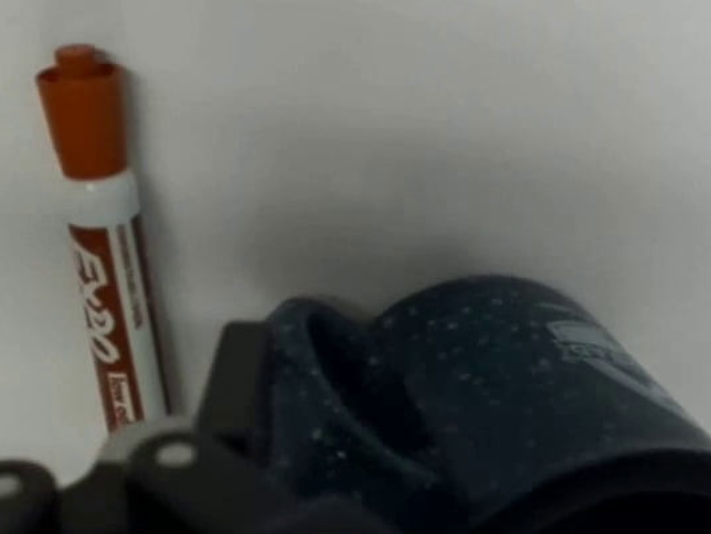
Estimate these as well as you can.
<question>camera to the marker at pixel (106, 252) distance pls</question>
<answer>~208 mm</answer>
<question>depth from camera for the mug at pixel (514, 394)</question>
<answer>~199 mm</answer>
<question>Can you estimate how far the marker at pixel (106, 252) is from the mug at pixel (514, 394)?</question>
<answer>~91 mm</answer>
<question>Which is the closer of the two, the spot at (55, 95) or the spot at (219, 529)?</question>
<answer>The spot at (219, 529)</answer>
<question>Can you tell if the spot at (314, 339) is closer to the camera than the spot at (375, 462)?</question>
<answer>No</answer>
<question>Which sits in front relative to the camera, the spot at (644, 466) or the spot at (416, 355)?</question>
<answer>The spot at (644, 466)</answer>
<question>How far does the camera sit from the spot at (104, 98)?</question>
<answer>~195 mm</answer>
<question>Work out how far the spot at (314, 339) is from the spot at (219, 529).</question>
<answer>~128 mm</answer>
